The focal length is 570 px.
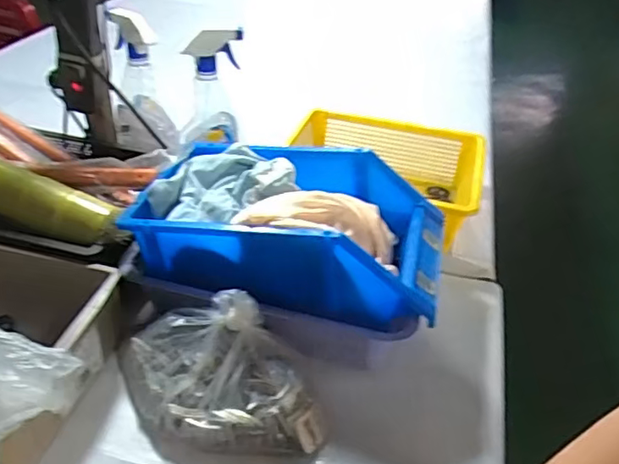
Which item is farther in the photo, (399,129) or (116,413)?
(399,129)

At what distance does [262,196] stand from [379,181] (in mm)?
160

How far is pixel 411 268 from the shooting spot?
0.635 metres

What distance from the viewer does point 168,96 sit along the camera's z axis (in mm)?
872

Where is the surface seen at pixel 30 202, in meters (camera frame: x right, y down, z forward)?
(-0.332, -0.035, 0.663)

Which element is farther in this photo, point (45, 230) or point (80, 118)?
point (80, 118)

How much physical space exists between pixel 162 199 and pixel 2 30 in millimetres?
1659

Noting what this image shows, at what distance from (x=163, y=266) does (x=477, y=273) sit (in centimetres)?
45.3

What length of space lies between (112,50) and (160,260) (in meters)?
0.386

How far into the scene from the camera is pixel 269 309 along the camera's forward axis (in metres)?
0.614

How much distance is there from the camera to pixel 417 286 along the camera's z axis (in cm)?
60.8

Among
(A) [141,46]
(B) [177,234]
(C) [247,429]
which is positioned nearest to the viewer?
(C) [247,429]

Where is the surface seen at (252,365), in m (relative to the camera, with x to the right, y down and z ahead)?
(-0.060, 0.140, 0.592)

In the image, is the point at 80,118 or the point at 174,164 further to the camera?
the point at 80,118

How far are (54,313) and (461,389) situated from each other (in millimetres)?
486

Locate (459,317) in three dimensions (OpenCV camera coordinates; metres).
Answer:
(0.204, 0.117, 0.779)

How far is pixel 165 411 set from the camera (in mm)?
568

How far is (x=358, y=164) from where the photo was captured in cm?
74.4

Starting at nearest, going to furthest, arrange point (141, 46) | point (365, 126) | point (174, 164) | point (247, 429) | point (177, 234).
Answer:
point (247, 429), point (177, 234), point (174, 164), point (141, 46), point (365, 126)

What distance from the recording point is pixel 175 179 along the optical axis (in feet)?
2.270

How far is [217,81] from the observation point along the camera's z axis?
0.819 metres

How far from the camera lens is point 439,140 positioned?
102.4 centimetres

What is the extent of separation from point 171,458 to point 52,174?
1.281 feet
